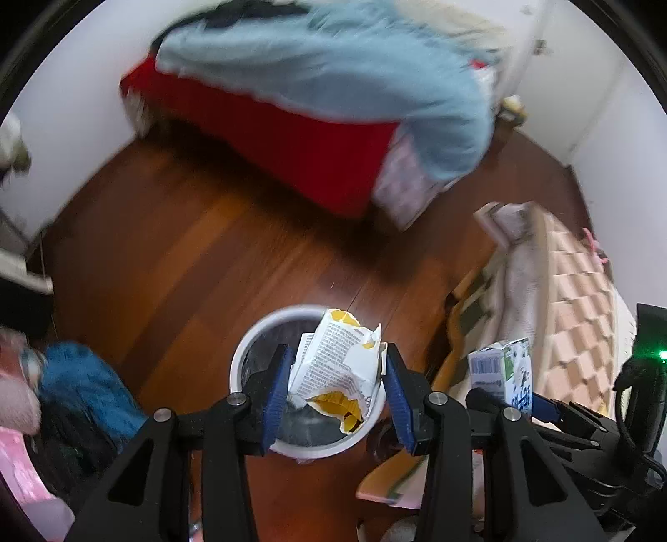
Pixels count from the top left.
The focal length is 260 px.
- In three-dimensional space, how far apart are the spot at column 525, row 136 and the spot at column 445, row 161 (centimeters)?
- 233.3 centimetres
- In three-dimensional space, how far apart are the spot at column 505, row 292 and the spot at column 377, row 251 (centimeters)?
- 48.0 centimetres
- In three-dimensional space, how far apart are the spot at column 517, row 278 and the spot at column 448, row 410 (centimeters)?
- 42.7 centimetres
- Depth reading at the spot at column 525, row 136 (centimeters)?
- 165.1 centimetres
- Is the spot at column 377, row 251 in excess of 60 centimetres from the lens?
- yes
